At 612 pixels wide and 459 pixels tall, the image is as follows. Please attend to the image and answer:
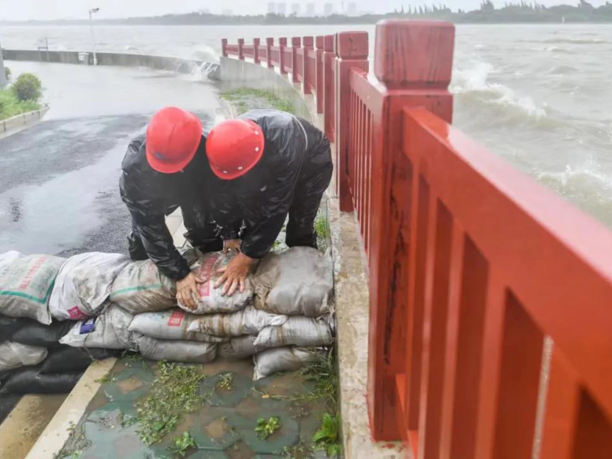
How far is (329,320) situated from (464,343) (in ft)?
6.91

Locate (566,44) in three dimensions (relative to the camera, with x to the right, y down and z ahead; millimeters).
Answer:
(15557, -11065, 35248)

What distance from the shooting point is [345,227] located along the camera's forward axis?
391 cm

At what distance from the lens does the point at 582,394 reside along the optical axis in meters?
0.60

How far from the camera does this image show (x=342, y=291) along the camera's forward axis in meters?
3.05

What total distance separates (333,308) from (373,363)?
1.25 m

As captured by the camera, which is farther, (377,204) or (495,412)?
(377,204)

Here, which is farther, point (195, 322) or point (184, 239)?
point (184, 239)

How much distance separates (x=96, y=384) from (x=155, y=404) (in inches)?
16.5

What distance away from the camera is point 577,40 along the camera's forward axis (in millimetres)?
38079

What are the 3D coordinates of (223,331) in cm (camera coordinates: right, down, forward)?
(-44, 54, 313)

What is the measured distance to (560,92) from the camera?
18.7 m

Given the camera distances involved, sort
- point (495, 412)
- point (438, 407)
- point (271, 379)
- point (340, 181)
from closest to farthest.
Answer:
point (495, 412) < point (438, 407) < point (271, 379) < point (340, 181)

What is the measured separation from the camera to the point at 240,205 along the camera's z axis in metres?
3.37

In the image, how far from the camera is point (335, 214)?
4.18 meters

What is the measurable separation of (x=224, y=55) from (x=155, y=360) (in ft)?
71.9

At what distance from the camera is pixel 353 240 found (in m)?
3.66

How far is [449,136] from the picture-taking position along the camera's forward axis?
1.13 metres

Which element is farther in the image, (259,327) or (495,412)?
(259,327)

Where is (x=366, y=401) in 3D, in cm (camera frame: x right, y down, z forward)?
(23, 64, 218)

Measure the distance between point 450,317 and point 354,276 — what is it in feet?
7.00

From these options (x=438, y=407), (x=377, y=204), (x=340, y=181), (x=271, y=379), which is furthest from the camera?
(x=340, y=181)

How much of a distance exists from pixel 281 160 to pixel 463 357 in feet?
7.39
